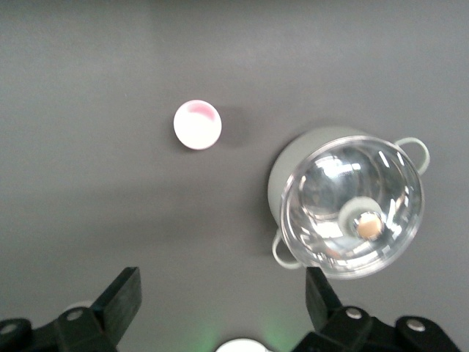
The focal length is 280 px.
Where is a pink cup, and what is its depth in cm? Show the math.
Pixel: (197, 124)
Endpoints: (179, 107), (215, 142)
Size in the image = √((215 - 179)² + (142 - 107)²) = 50 px
Real size ≈ 8.8 cm
Depth = focal length × real size / size in the image = 280 × 8.8 / 50 = 49.3 cm
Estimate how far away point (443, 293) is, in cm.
68.6
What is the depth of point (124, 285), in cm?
13.0
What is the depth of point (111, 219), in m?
0.581
